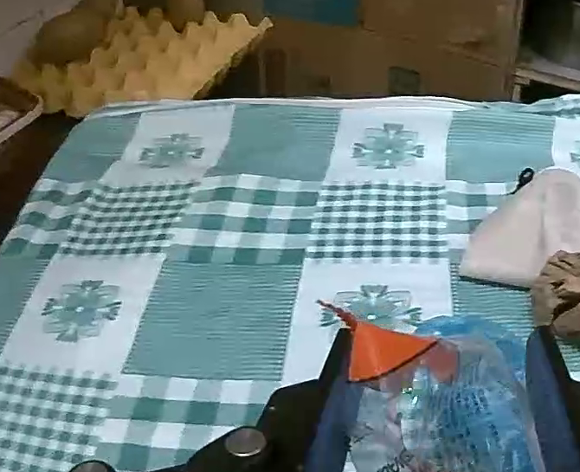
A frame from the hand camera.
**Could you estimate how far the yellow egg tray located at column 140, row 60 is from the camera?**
Approx. 631 mm.

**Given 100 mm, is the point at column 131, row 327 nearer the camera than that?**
No.

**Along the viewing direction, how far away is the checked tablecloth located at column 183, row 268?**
Approx. 295 mm.

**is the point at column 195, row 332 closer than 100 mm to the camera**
No.

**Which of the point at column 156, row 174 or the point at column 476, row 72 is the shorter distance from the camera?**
The point at column 156, row 174.

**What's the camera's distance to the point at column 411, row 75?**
Approx. 685 mm.

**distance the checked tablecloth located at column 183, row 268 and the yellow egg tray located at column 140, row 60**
Approx. 430 mm.

